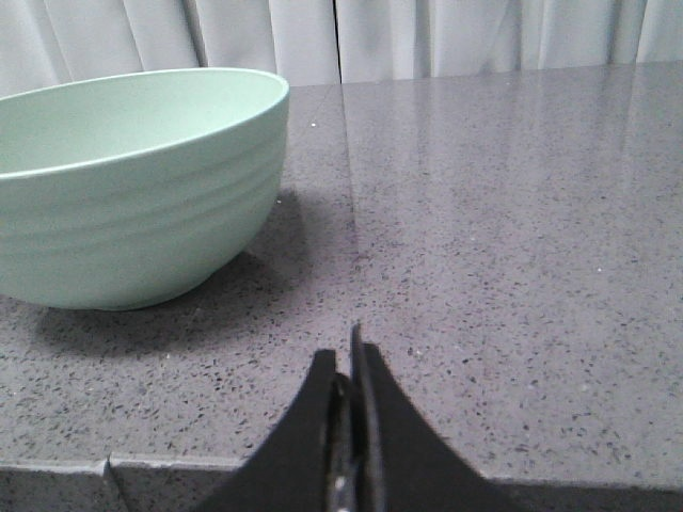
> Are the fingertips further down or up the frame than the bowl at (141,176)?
down
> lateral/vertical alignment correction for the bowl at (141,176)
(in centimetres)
left 7.9, up 2.4
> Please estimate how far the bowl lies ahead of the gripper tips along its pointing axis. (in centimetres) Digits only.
9.9
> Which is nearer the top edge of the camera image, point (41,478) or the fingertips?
the fingertips
